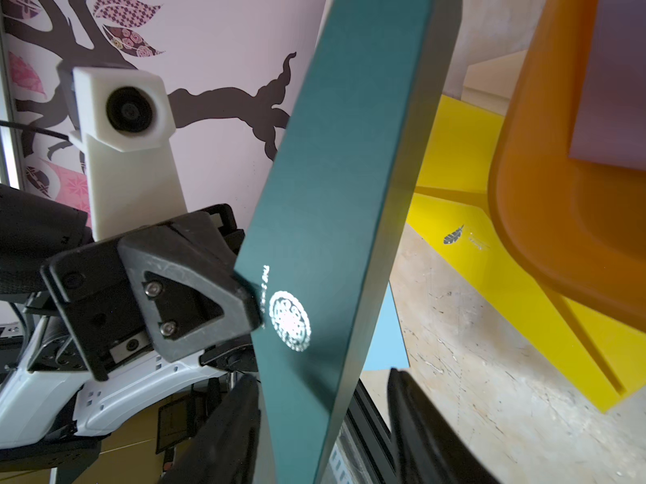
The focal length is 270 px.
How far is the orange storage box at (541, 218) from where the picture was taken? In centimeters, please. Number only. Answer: 14.4
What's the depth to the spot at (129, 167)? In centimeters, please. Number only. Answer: 13.9
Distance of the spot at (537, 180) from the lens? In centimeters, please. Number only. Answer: 14.5
